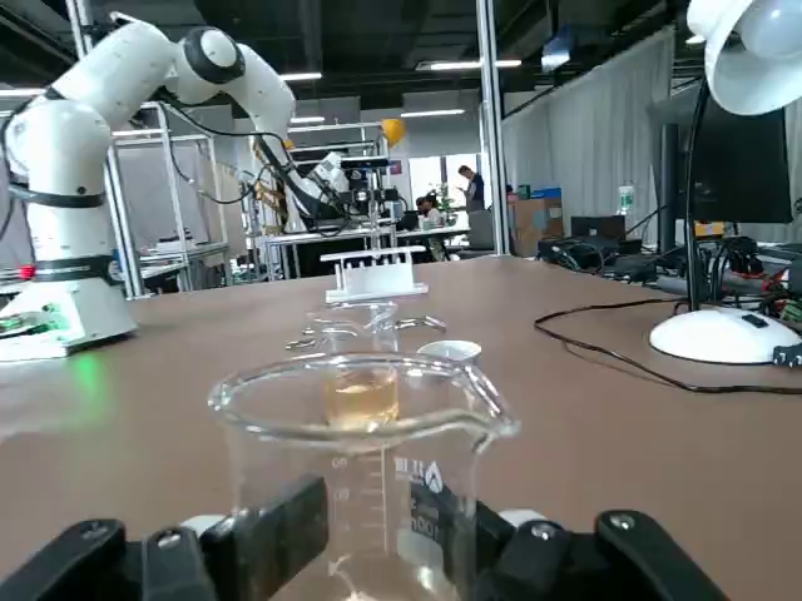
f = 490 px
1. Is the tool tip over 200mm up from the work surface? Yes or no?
no
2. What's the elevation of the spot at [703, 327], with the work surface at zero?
28mm
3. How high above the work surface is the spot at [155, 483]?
0mm
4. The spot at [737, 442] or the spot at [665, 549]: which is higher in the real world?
the spot at [665, 549]
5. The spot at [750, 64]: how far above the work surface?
275mm
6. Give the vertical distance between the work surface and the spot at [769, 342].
21mm
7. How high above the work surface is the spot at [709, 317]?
34mm
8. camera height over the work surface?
179mm
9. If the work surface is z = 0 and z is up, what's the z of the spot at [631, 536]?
113mm
